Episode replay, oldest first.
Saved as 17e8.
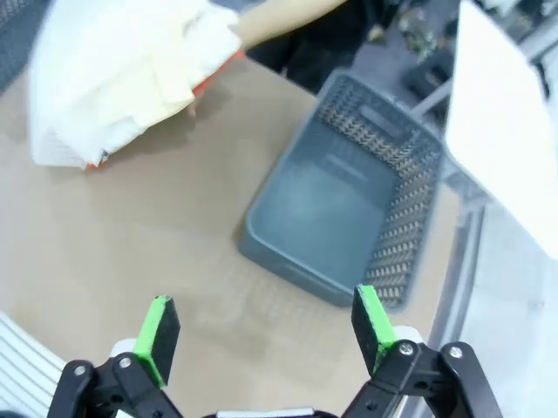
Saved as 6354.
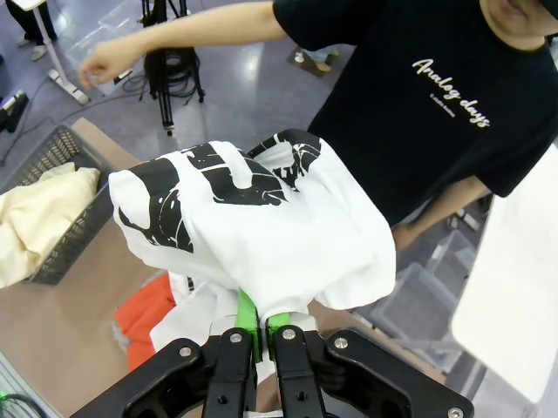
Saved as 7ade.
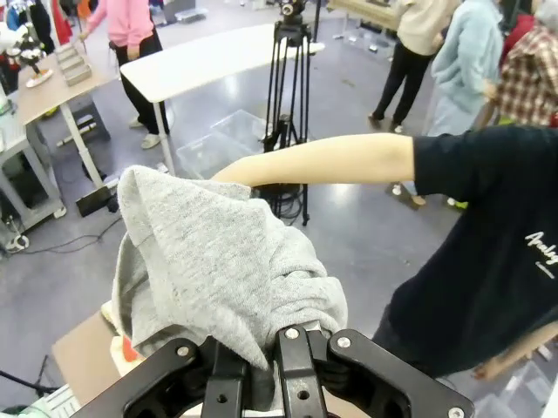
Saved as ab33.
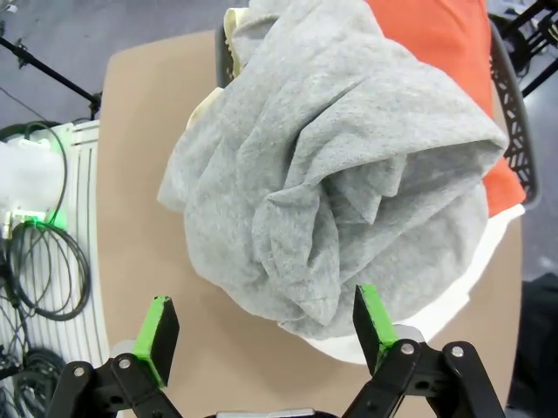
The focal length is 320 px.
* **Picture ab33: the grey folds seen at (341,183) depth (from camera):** 171 millimetres
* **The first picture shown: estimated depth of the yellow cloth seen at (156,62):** 309 millimetres
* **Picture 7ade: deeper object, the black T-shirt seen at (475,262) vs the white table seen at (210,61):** the white table
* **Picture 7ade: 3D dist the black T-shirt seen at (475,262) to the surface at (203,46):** 1928 millimetres
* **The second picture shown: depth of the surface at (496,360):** 712 millimetres
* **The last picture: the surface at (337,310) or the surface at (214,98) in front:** the surface at (337,310)
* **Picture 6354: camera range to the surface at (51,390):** 499 millimetres
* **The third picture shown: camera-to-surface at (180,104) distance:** 2926 millimetres
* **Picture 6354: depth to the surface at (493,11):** 270 millimetres
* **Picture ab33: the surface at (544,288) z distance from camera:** 558 millimetres
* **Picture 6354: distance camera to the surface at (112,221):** 651 millimetres
